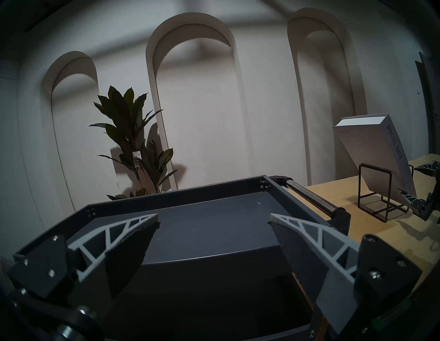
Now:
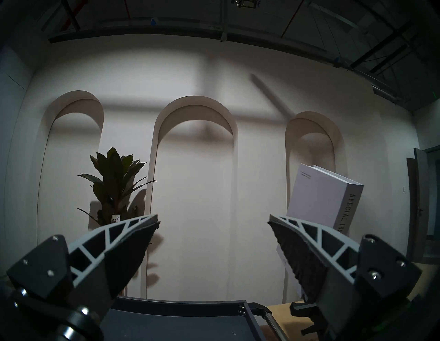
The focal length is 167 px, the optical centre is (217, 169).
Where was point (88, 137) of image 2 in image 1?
[87, 93]
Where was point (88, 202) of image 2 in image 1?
[107, 150]
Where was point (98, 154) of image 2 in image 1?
[100, 98]
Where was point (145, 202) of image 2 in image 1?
[160, 135]
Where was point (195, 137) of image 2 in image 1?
[191, 58]
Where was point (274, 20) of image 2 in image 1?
out of view
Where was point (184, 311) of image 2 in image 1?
[210, 195]
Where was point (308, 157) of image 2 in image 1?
[317, 56]
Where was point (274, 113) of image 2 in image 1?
[271, 13]
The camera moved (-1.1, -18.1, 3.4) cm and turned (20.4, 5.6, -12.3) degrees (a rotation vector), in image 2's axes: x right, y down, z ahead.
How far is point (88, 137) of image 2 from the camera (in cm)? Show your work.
In image 1: (87, 93)
Lens distortion: too large to triangulate
Depth by eye ≈ 159.2 cm
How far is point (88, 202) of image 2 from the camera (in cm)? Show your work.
In image 1: (107, 150)
Lens distortion: too large to triangulate
Depth by eye ≈ 148.4 cm
